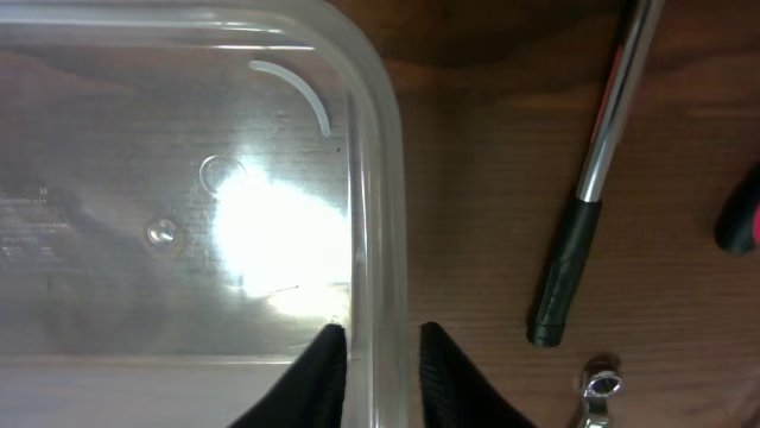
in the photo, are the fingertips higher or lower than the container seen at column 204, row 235 The fingertips are lower in the photo.
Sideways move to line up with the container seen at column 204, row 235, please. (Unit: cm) About 7.8 centimeters left.
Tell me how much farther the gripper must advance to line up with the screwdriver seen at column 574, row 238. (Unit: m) The screwdriver seen at column 574, row 238: 0.074 meters.
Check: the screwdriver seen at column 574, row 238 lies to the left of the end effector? No
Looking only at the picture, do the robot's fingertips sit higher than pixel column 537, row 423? Yes.
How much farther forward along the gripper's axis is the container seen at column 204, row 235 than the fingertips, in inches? The container seen at column 204, row 235 is 3.2 inches ahead.
